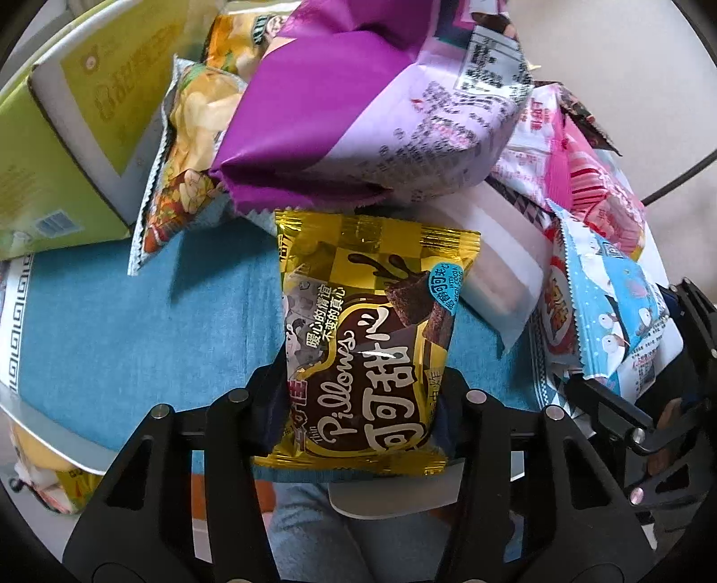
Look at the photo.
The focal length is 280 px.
Operator: camera to the blue cloth @ [135, 337] distance pls
Robot: 20.3cm
Operator: camera to the spot at [228, 254] distance pls
Robot: 24.4cm
Operator: camera to the spot at [196, 287] distance pls
Robot: 23.0cm
Operator: camera to the spot at [388, 229] distance pls
Robot: 8.1cm
Operator: camera to the spot at [440, 291] distance pls
Robot: 8.0cm
Operator: camera to the spot at [186, 288] distance pls
Robot: 22.8cm
Operator: the depth at the spot at [230, 411]?
Robot: 6.9cm
